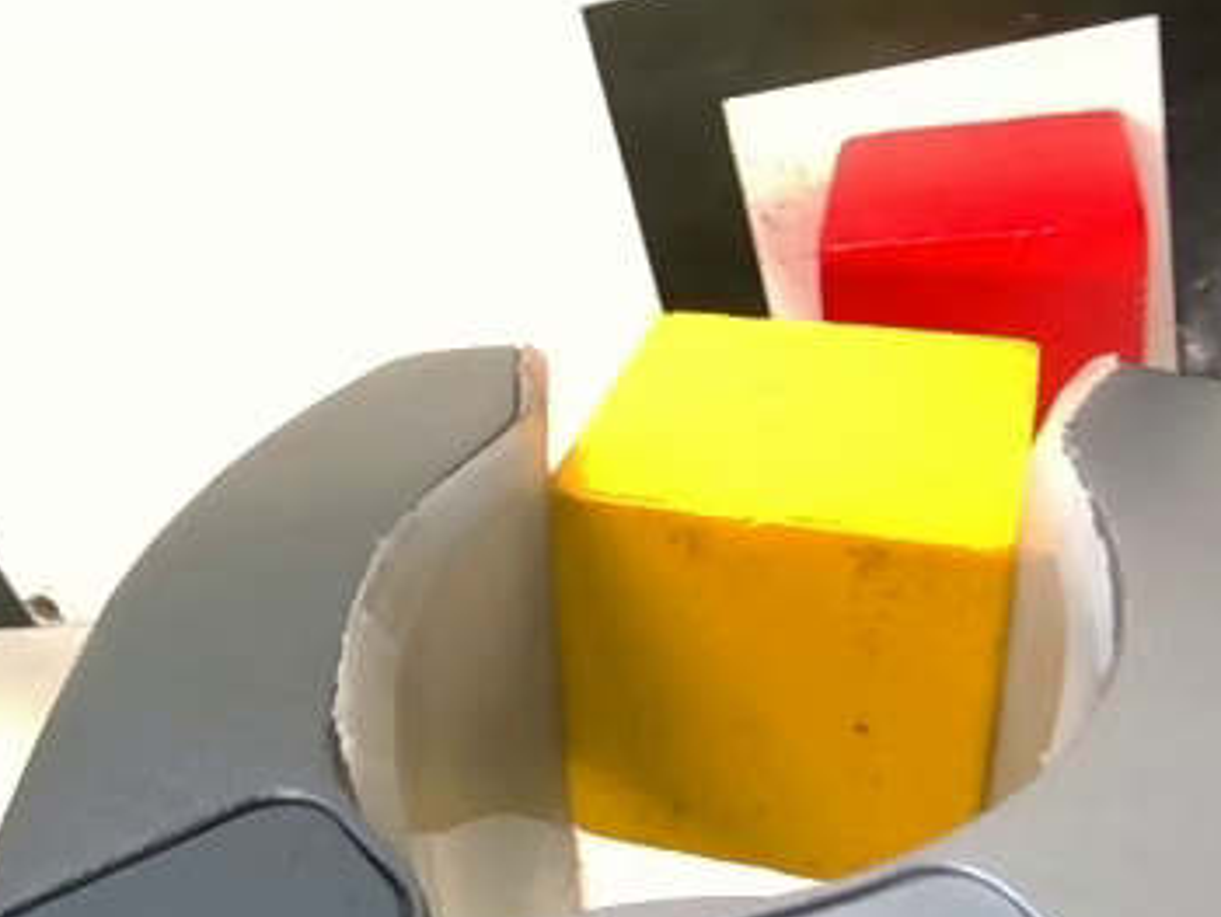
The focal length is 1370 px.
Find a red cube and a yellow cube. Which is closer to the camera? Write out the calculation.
Red cube: pixel (992, 228), depth ≈ 16.9 cm
Yellow cube: pixel (765, 559), depth ≈ 11.2 cm
Depths: 11.2 < 16.9
Answer: yellow cube
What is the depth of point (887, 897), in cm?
6.2
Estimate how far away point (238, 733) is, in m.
0.078
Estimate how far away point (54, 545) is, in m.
0.302
